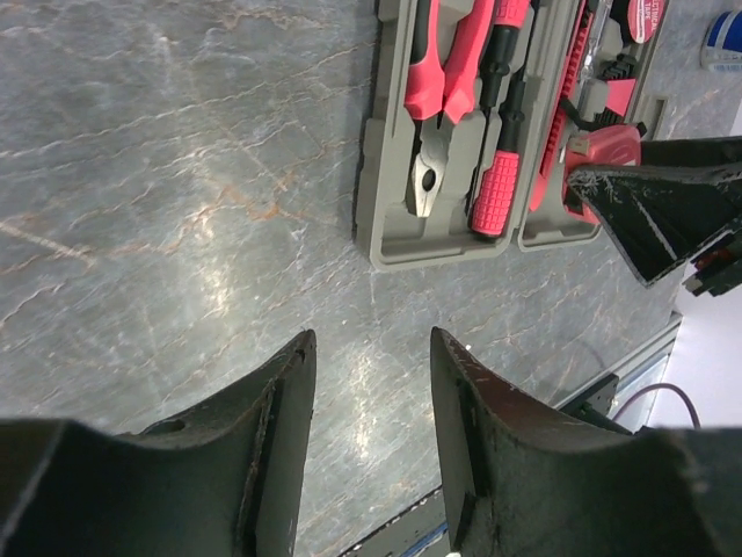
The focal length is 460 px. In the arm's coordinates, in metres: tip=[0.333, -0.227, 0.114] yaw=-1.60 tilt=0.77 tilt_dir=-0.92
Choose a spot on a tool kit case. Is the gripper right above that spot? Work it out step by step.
Tool kit case: at (373, 221)
Spot straight below the gripper: (248, 253)
Error right in the image ~ 0.061 m
Error up in the image ~ 0.011 m
Image right, in the arm's axes = (cos(yaw), sin(yaw)) = (cos(-1.60), sin(-1.60)) = (-0.029, -1.000)
Image up, in the arm's axes = (-sin(yaw), cos(yaw)) = (1.000, -0.029)
Move = error right * image right + error up * image up = 0.061 * (-0.029, -1.000) + 0.011 * (1.000, -0.029) = (0.009, -0.061) m
Target = tip + move = (0.333, -0.227) + (0.009, -0.061) = (0.342, -0.288) m
Distance to move = sqrt(0.009**2 + (-0.061)**2) = 0.062 m
Lined up (within 0.02 m)? 0.062 >= 0.02, so no
